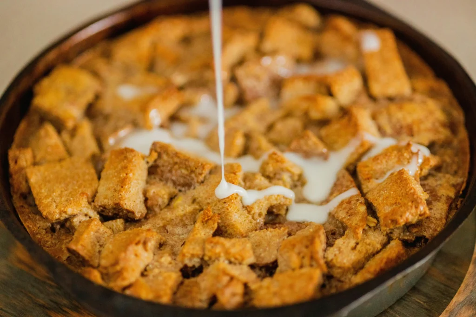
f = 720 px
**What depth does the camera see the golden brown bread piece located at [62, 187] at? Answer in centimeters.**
Around 37.3 centimetres

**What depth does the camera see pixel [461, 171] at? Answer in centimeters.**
Around 38.3 centimetres

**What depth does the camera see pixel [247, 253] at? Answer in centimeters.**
Around 33.8 centimetres

